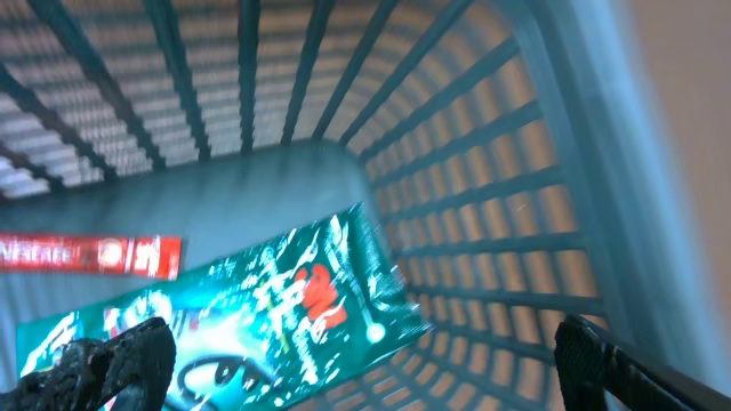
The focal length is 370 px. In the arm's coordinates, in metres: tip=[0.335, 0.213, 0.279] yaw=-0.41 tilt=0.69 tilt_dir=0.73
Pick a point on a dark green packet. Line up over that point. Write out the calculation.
Dark green packet: pixel (288, 315)
Going straight down, the gripper lands at: (274, 286)
Error right in the picture ~ 0.013 m
Error up in the picture ~ -0.024 m
Picture right, in the arm's axes = (cos(yaw), sin(yaw)) = (cos(-0.41), sin(-0.41)) = (0.917, -0.399)
Picture up, in the arm's axes = (-sin(yaw), cos(yaw)) = (0.399, 0.917)
Move = error right * picture right + error up * picture up = 0.013 * (0.917, -0.399) + (-0.024) * (0.399, 0.917) = (0.002, -0.027) m
Goal = tip + move = (0.335, 0.213) + (0.002, -0.027) = (0.337, 0.186) m
Length of the move = sqrt(0.002**2 + (-0.027)**2) = 0.027 m
Already lined up (within 0.02 m)? 0.027 >= 0.02, so no
